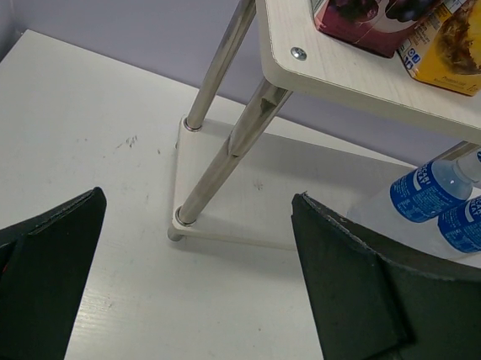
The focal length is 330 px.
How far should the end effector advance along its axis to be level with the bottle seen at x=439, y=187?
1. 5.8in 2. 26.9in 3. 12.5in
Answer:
1. 5.8in
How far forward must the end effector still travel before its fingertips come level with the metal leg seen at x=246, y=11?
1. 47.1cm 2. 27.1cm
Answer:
2. 27.1cm
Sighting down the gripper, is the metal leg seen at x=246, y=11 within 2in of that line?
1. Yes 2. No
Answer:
2. No
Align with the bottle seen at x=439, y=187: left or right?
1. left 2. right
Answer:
2. right
